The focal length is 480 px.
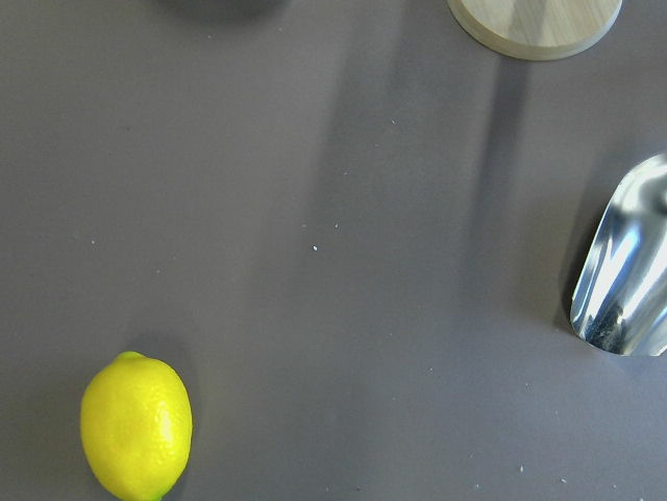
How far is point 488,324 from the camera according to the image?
13.66 inches

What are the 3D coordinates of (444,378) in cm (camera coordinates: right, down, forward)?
(7.8, 9.1, 33.9)

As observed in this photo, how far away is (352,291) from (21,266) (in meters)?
0.247

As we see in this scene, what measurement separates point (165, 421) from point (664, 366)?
0.340 metres

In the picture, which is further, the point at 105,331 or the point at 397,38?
the point at 397,38

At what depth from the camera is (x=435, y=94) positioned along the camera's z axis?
388mm

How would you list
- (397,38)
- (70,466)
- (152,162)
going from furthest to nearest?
(397,38) > (152,162) > (70,466)

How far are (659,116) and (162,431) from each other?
432 mm

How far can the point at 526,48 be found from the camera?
388 mm

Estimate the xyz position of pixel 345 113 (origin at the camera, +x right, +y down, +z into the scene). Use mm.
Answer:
(9, -108, 384)

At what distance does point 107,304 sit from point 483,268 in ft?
0.908

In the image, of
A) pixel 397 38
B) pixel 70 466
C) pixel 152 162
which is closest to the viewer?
pixel 70 466

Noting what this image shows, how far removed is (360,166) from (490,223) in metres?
0.108

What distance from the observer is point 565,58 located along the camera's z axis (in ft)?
1.296

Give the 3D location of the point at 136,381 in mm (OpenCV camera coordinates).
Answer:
(-119, 80, 290)

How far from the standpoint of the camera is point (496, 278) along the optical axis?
35.4 cm

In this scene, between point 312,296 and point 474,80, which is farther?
point 474,80

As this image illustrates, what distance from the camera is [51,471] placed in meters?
0.326

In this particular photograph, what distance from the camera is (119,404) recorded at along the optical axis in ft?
0.927

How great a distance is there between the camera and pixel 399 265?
357 millimetres

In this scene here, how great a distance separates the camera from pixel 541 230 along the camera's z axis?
36.2cm

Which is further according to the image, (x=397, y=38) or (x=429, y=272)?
(x=397, y=38)

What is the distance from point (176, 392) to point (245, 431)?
0.060m
